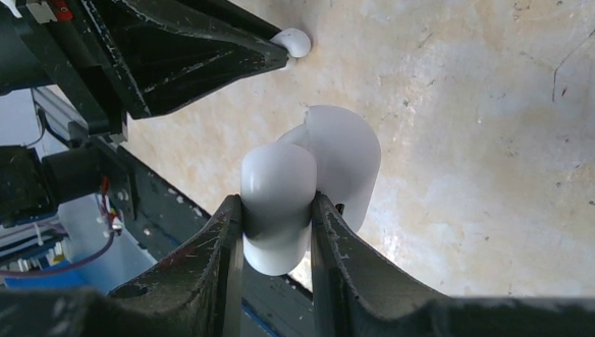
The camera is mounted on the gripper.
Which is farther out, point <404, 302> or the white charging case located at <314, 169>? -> white charging case located at <314, 169>
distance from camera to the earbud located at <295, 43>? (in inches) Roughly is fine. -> 9
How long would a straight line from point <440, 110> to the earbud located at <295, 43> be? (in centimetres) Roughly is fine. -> 9
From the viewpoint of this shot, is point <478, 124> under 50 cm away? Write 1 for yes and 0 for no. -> 1
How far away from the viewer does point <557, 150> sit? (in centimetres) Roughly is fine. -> 17
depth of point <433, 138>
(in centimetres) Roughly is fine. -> 21
